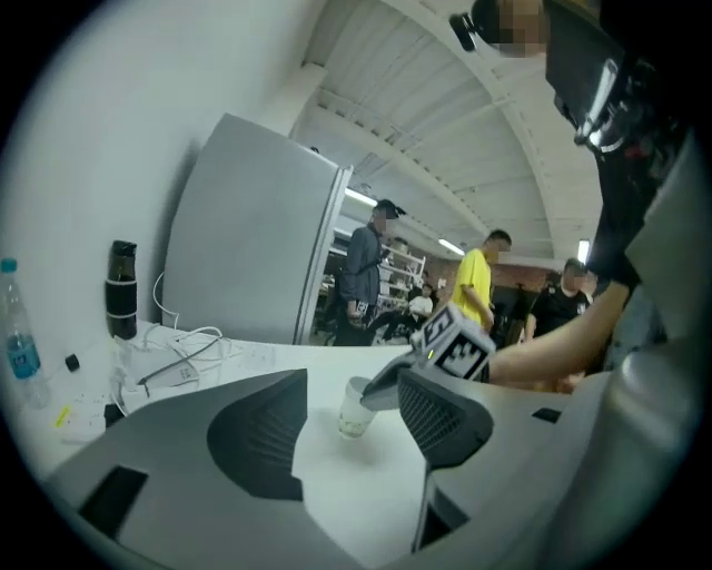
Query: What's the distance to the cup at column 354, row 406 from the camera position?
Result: 0.245 meters
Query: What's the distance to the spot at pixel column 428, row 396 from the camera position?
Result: 0.066 meters
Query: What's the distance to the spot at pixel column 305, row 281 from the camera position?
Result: 0.630 meters
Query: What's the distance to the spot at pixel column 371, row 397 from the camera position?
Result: 0.220 meters
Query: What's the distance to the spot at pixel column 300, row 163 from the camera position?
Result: 0.519 meters
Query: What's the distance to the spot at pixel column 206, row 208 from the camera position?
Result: 0.390 meters
